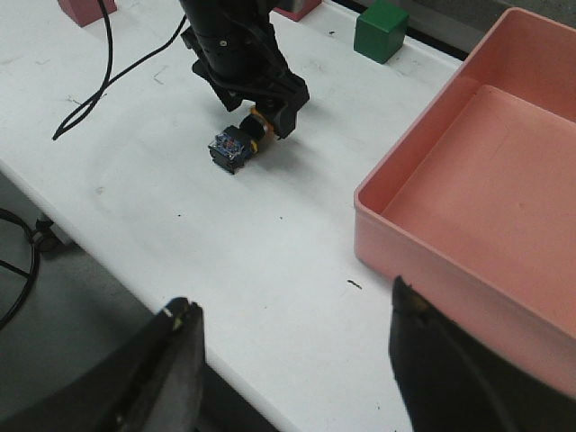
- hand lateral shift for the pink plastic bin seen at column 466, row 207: Right by 0.181 meters.
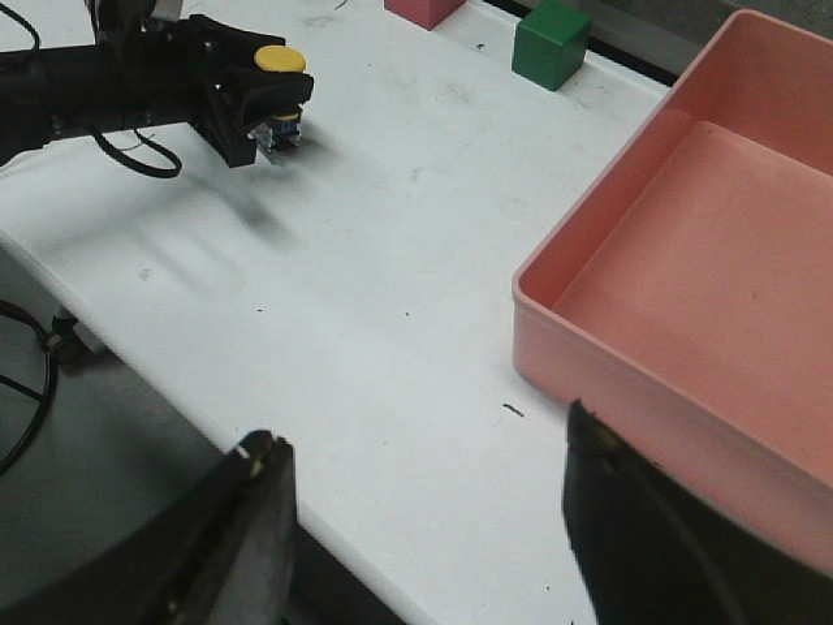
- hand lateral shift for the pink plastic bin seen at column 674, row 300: Right by 0.181 meters.
